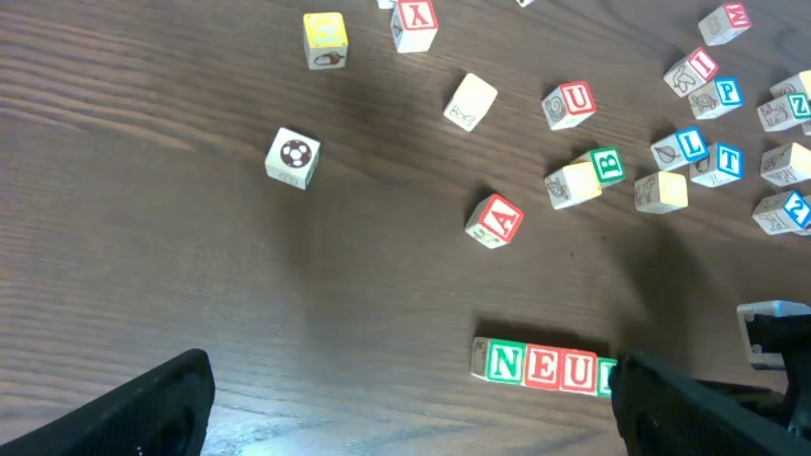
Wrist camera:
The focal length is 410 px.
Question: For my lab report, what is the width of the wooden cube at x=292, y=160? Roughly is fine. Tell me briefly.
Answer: Somewhere near 32 millimeters.

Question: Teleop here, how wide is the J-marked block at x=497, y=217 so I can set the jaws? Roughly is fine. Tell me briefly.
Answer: Close to 36 millimeters.

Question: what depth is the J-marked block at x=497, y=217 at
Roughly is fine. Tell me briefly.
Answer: Close to 316 millimeters.

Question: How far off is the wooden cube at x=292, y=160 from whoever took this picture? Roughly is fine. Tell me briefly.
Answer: Estimated at 288 millimeters.

